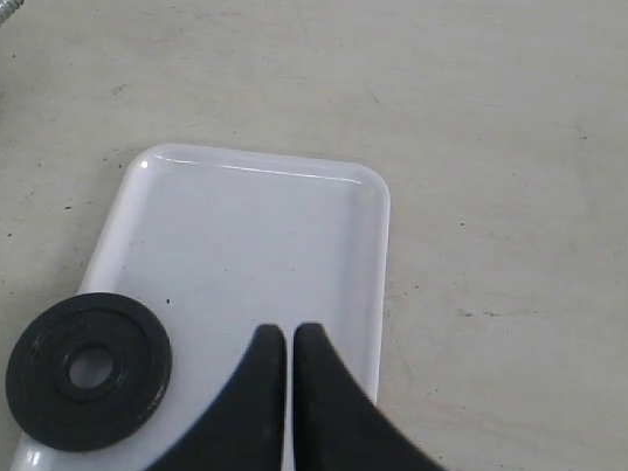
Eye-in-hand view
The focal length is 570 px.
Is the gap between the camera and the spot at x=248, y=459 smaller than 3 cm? no
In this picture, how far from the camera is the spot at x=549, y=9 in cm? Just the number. 52
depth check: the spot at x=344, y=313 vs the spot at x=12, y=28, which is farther spot at x=12, y=28
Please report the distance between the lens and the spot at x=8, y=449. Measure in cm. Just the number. 34
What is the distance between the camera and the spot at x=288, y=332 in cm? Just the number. 11
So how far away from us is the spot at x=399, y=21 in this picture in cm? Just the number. 51
